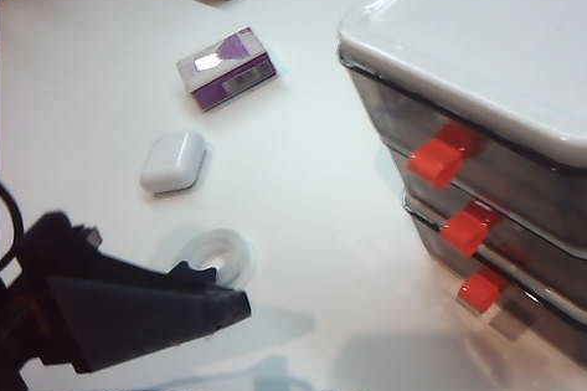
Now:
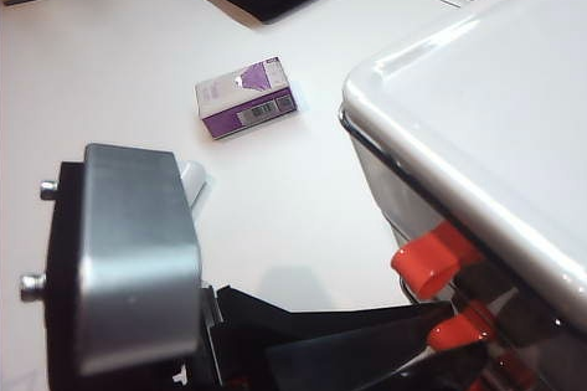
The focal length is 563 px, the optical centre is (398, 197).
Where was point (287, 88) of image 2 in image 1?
[264, 54]
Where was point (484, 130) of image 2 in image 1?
[468, 42]
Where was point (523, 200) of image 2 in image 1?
[508, 87]
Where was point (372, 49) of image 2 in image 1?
[336, 10]
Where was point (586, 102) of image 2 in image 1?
[545, 8]
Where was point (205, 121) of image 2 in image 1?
[194, 94]
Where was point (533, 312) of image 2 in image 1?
[526, 174]
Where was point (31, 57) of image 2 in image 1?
out of view
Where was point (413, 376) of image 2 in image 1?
moved
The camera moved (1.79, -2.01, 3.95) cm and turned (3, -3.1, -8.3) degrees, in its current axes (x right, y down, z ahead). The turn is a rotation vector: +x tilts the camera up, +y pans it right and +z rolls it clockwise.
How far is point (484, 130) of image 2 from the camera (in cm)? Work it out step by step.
Same point in image 1: (468, 42)
Lens distortion: small
With the camera's turn undone = (468, 42) rotated by (-3, 3.1, 8.3) degrees = (518, 86)
Disparity in y = 86 - 130 = -44 px
Pixels from centre = 86 - 197 = -111 px
Depth = (focal length * move down - pixels from centre * move ahead) / disparity = (563 * (-2.01) - (-111) * 3.95) / (-44) = (-1131.63 - (-438.45)) / (-44) = -693.18 / (-44) = 15.8 cm
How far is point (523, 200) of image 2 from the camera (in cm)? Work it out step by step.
Same point in image 1: (508, 87)
Lens distortion: small
With the camera's turn undone = (508, 87) rotated by (-3, 3.1, 8.3) degrees = (552, 135)
Disparity in y = 135 - 200 = -65 px
Pixels from centre = 135 - 197 = -62 px
Depth = (focal length * move down - pixels from centre * move ahead) / disparity = (563 * (-2.01) - (-62) * 3.95) / (-65) = (-1131.63 - (-244.9)) / (-65) = -886.73 / (-65) = 13.6 cm
